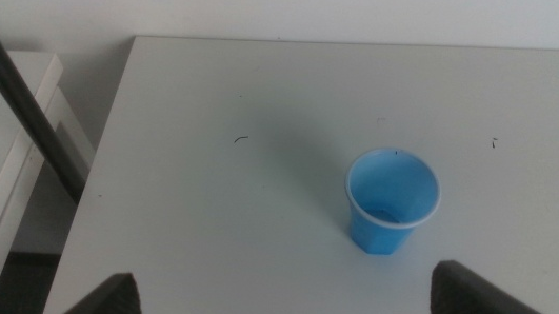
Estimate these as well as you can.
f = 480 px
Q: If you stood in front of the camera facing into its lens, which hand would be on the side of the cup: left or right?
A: left
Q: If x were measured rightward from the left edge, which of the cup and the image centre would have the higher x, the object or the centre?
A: the object
